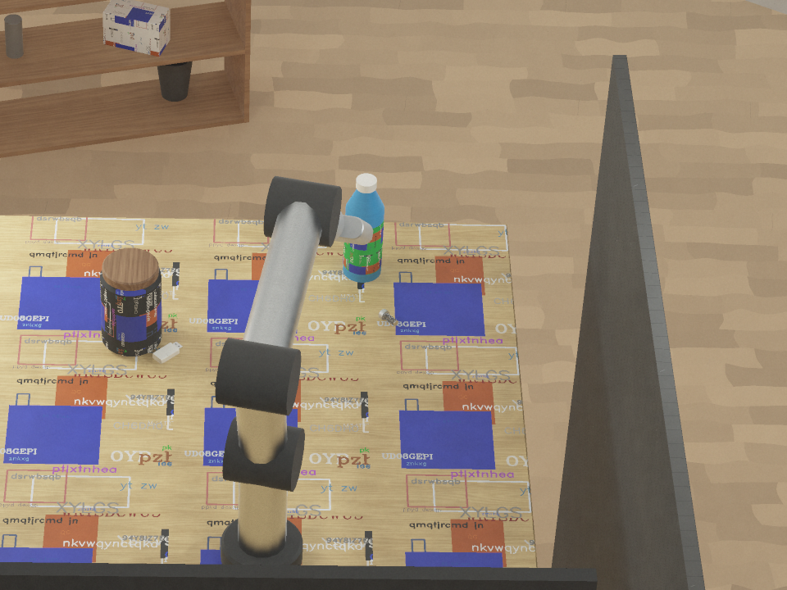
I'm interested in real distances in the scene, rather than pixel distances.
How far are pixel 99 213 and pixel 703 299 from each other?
1221mm

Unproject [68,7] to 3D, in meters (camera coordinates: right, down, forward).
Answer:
(-0.712, -0.629, 6.346)

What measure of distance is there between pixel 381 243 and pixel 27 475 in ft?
2.141

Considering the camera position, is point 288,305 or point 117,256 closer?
point 288,305

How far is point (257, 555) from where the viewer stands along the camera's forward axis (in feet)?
12.453

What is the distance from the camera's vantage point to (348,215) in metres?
4.203

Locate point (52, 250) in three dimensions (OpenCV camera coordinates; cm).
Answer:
(-50.5, -6.6, 429.3)

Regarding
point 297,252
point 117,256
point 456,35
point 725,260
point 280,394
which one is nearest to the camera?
point 280,394

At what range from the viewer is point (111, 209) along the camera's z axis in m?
5.840

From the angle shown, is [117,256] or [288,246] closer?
[288,246]

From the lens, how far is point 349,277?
4.272 metres

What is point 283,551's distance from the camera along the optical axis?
3809mm

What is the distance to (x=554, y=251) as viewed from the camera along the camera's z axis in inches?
228.53

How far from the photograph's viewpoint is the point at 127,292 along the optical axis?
4.044m

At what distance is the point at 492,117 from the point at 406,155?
22.9cm

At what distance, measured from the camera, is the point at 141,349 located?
13.501 ft

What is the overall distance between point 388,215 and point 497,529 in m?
2.024
